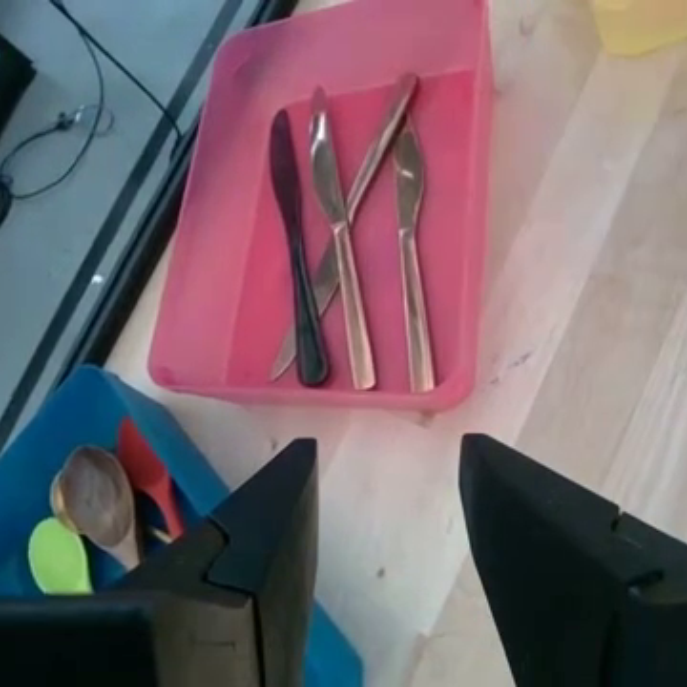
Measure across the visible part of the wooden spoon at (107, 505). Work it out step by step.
True size ≈ 4.7 cm
Endpoints: (85, 535), (127, 479)
Size in pixels = √((127 - 85)² + (535 - 479)²) = 70 px
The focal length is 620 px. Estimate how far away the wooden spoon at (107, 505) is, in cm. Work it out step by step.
Depth = focal length × true size / size in pixels = 620 × 4.7 / 70 = 41.6 cm
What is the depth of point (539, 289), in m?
0.347
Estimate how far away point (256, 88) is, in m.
0.453
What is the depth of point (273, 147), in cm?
45.7
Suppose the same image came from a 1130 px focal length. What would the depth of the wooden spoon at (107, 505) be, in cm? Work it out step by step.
Depth = focal length × true size / size in pixels = 1130 × 4.7 / 70 = 75.9 cm
